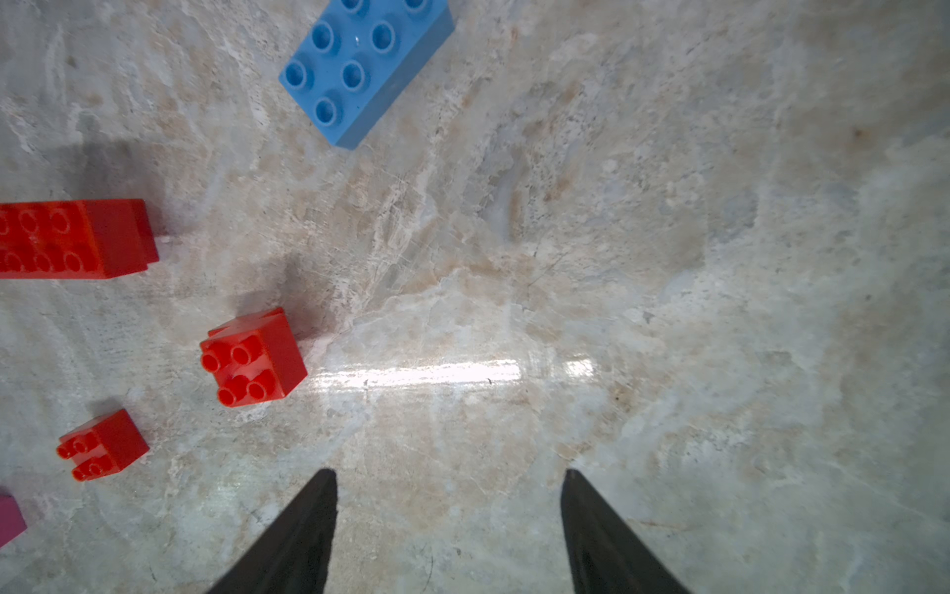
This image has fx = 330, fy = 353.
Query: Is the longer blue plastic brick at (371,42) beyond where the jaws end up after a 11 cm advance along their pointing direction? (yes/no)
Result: no
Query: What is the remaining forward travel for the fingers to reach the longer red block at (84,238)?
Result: about 7.3 cm
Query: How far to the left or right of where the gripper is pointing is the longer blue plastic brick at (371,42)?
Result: left 3.1 cm
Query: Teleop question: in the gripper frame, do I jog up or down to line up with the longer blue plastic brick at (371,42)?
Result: up
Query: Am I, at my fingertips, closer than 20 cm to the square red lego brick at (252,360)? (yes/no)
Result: yes
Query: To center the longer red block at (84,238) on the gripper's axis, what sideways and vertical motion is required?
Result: left 15.9 cm; up 4.6 cm
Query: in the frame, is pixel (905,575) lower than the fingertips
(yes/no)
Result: yes
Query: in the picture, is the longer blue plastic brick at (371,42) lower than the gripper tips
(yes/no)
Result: no
